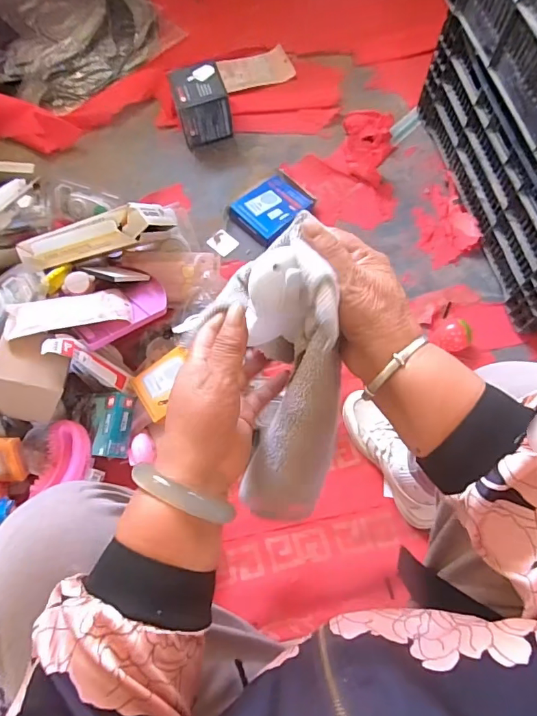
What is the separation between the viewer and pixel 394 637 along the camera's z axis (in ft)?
0.899

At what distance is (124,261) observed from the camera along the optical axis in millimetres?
915

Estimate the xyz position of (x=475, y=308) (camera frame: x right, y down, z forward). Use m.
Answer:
(0.402, -0.096, 0.899)

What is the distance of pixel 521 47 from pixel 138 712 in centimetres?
93.8

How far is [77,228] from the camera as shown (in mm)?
807

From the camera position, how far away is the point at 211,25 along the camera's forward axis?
1226 millimetres

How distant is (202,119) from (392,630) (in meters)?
1.023

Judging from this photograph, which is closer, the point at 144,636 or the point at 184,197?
the point at 144,636

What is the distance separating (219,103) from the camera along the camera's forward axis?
38.92 inches

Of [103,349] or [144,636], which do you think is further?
[103,349]

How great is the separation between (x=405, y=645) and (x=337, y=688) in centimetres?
5.2

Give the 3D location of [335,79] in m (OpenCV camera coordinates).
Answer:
(0.164, -0.677, 1.128)

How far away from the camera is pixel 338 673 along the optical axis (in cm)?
24.7

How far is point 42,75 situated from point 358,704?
52.90 inches

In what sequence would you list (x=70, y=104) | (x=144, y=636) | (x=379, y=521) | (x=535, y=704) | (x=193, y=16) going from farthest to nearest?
(x=193, y=16)
(x=70, y=104)
(x=379, y=521)
(x=144, y=636)
(x=535, y=704)

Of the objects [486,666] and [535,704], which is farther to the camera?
[486,666]

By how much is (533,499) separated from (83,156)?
3.804 feet

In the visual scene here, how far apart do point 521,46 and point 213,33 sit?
820mm

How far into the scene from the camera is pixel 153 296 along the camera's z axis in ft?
2.657

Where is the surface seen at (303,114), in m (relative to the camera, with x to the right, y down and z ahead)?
(0.084, -0.580, 1.103)

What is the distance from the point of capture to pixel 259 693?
0.844ft

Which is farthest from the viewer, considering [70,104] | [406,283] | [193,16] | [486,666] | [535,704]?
[193,16]

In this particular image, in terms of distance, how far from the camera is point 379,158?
1006 mm
